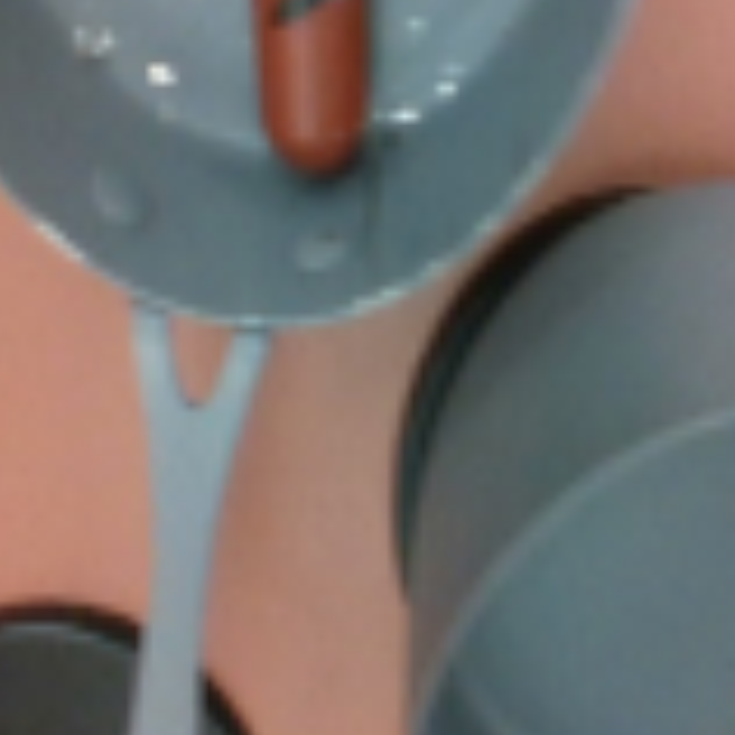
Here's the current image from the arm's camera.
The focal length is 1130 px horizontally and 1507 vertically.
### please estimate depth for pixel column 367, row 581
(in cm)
It's roughly 32.6 cm from the lens.

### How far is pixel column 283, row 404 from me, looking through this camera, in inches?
It's 12.3 in away.

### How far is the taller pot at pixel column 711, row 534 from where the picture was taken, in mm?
The taller pot at pixel column 711, row 534 sits about 296 mm away.

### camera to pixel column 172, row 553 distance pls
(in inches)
It's 10.5 in away.

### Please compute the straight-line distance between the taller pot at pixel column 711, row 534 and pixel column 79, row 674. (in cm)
I get 18.1 cm.

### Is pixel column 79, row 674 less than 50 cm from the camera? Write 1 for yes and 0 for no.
1

